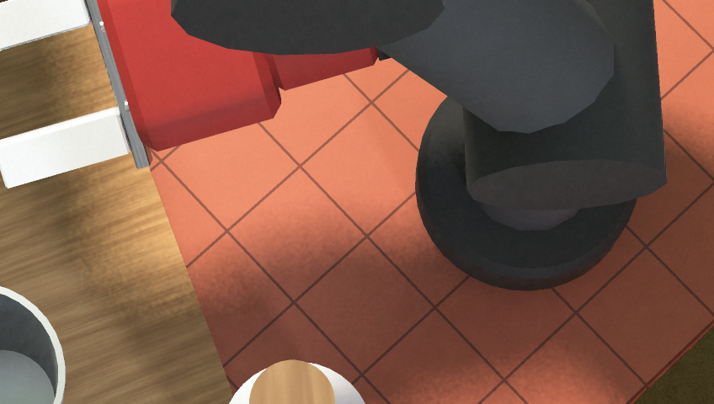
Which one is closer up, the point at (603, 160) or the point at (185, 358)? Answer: the point at (603, 160)
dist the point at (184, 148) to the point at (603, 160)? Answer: approximately 27.2 cm
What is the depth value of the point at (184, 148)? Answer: approximately 95.2 cm
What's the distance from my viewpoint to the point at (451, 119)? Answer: approximately 92.1 cm
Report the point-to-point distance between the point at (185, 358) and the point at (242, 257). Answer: approximately 5.5 cm
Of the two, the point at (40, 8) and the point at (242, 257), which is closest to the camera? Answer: the point at (40, 8)
